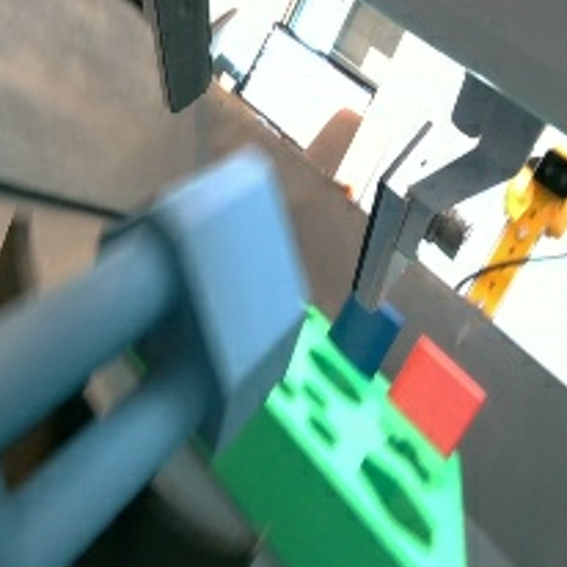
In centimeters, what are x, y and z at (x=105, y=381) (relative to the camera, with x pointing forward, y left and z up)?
(24.7, 10.4, -4.3)

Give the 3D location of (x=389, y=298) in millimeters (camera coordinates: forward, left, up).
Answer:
(527, -126, -13)

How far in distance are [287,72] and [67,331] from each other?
2920 mm

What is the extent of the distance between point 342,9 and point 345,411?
11.021 ft

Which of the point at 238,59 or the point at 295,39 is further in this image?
the point at 238,59

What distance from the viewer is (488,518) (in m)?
0.475

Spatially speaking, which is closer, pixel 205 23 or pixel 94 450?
pixel 94 450

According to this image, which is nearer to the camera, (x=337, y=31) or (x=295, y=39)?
(x=295, y=39)

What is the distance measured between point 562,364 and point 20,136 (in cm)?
196.3

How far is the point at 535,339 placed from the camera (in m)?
1.792

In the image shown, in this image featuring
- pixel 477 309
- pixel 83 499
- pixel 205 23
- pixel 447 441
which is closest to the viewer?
pixel 83 499

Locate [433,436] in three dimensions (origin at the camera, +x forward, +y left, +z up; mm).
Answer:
(385, -129, -99)

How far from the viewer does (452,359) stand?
50.6 centimetres

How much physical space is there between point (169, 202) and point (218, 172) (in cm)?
2.7

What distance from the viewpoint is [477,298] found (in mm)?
565

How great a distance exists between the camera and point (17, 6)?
346 mm

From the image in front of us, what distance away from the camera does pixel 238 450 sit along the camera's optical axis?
246mm

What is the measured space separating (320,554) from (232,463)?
2.32 inches

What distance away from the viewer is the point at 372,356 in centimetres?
39.7

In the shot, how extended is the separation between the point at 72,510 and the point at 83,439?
0.014 meters

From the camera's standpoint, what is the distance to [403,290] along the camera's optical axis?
526 mm

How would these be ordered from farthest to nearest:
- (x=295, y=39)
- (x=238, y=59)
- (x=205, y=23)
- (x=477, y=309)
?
1. (x=238, y=59)
2. (x=295, y=39)
3. (x=477, y=309)
4. (x=205, y=23)

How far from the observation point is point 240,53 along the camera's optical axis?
3.198 m
